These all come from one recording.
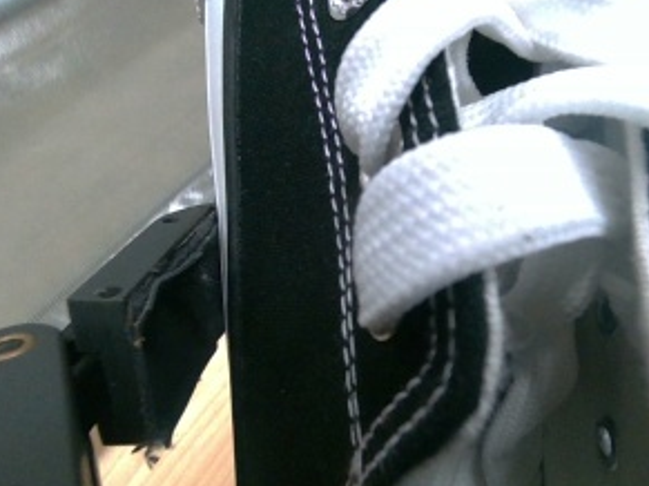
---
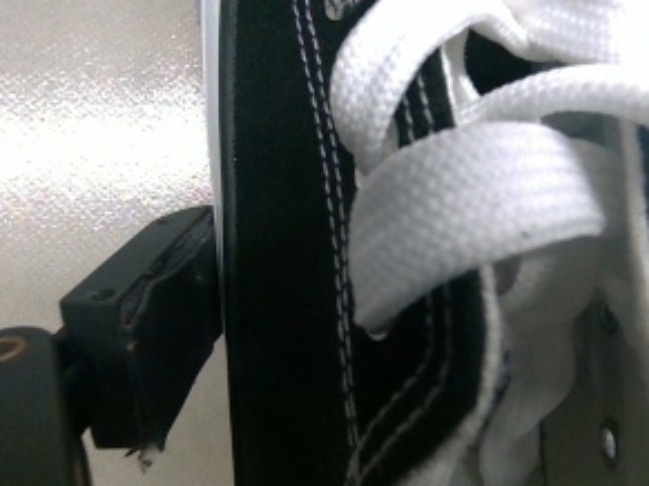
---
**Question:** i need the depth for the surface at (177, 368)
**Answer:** 3.4 in

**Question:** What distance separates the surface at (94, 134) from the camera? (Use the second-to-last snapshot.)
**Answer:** 13.3 in

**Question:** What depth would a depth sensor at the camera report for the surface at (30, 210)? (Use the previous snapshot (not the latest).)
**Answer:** 12.5 in

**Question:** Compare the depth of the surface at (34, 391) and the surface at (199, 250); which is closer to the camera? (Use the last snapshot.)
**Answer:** The surface at (34, 391)

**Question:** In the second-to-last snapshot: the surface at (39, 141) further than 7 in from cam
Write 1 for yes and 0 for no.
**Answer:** 1

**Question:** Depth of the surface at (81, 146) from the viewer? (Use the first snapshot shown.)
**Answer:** 13.2 in

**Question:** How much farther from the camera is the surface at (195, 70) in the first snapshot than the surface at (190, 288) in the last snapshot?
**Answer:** 10.9 in

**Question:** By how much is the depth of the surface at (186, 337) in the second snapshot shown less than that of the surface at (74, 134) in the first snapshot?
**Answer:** 9.8 in

